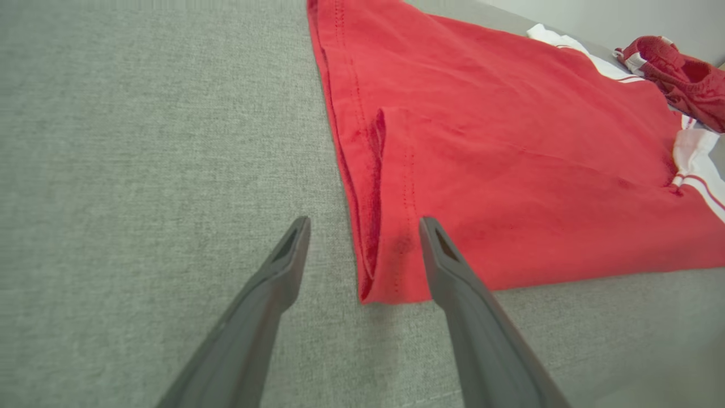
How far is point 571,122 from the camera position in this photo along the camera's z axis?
216 mm

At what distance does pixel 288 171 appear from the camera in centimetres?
12.3

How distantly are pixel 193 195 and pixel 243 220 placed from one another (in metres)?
0.02

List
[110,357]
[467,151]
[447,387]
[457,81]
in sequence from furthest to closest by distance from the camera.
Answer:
[457,81] > [467,151] > [447,387] > [110,357]

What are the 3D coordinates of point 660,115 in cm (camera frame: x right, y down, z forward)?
(33.3, -11.1, 28.7)

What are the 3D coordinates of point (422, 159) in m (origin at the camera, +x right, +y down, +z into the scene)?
(0.032, -0.030, 0.149)

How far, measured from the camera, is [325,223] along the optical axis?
0.12m

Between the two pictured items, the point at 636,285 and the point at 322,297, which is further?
the point at 636,285

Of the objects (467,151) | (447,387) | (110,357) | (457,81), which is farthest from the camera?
(457,81)

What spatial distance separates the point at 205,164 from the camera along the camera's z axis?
113mm

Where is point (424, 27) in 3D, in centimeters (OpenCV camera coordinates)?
(4.6, -14.3, 20.5)

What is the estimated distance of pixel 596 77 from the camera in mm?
273

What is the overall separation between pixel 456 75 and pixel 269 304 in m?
0.20

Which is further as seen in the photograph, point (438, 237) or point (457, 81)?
point (457, 81)

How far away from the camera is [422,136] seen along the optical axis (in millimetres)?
155

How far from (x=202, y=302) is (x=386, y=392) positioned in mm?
75

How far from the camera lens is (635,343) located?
143 millimetres

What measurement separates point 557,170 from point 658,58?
1.257 ft

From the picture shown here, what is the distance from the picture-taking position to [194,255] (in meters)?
0.10

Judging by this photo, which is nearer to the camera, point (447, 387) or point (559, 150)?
point (447, 387)

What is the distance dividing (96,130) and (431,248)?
14.1cm

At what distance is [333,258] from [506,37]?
26.5 cm

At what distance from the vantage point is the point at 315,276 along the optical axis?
0.11m
